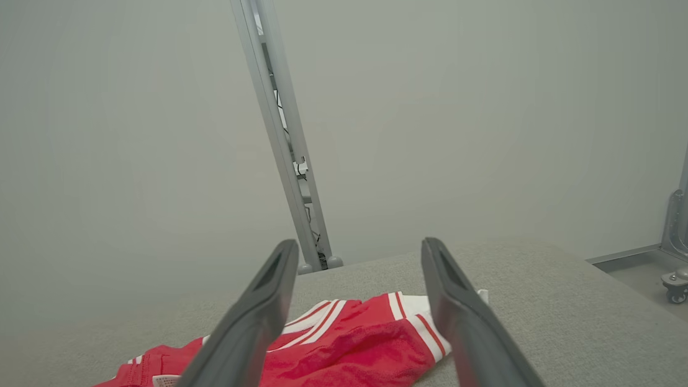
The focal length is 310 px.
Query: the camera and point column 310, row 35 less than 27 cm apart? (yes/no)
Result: No.
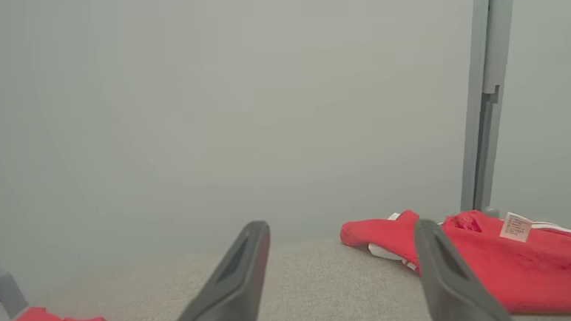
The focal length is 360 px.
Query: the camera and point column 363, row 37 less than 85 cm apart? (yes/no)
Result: Yes.
